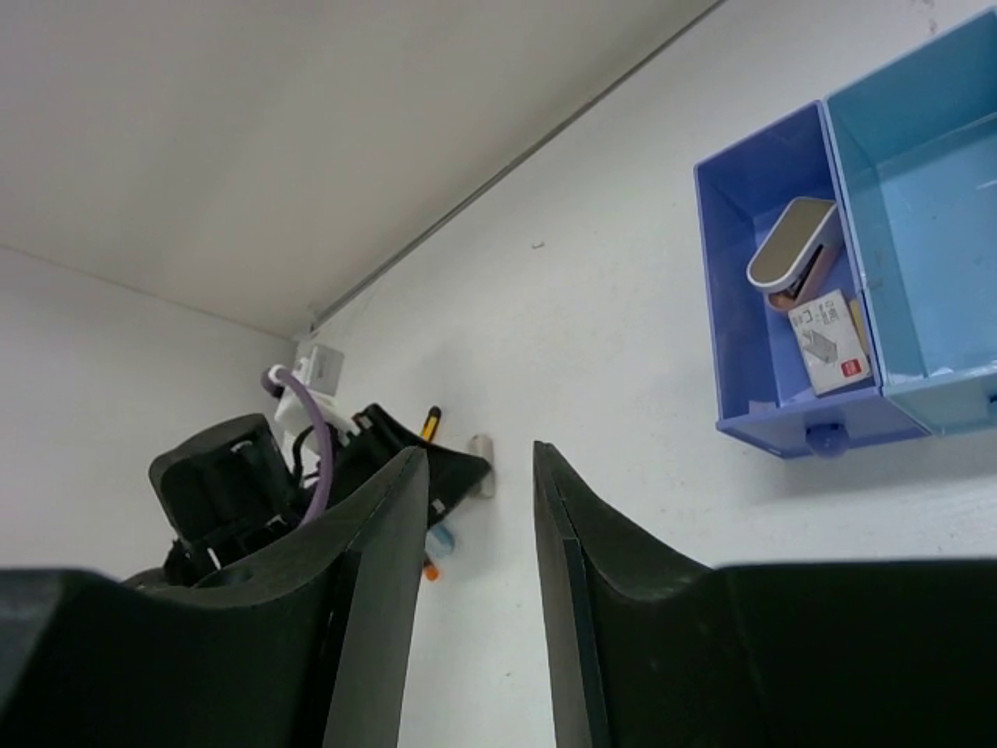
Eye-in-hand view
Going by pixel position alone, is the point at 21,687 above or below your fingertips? The point at 21,687 appears below the fingertips in the photo.
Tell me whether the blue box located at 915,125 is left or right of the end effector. My answer: right.
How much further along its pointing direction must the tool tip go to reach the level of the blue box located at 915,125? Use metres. About 0.227 m, forward only.
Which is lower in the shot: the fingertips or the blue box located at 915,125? The fingertips are lower in the shot.
